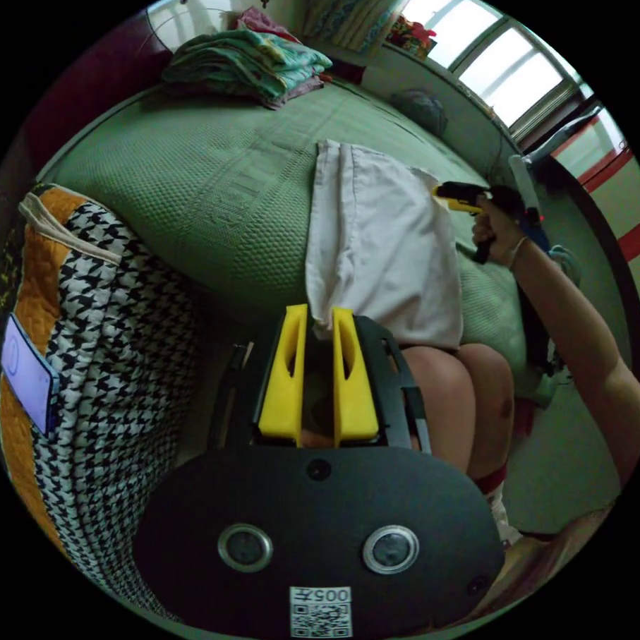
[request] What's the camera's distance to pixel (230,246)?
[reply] Pixel (230,246) is at a depth of 22.7 centimeters.
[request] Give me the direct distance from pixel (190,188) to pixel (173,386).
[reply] The distance from pixel (190,188) to pixel (173,386) is 41.0 centimeters.
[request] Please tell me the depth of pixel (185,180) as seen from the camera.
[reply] The distance between the lens and pixel (185,180) is 20.1 centimeters.
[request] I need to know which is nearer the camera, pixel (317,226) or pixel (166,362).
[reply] Of pixel (166,362) and pixel (317,226), the one nearer the lens is pixel (317,226).
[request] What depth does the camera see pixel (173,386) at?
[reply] The z-distance from the camera to pixel (173,386) is 37.3 centimeters.
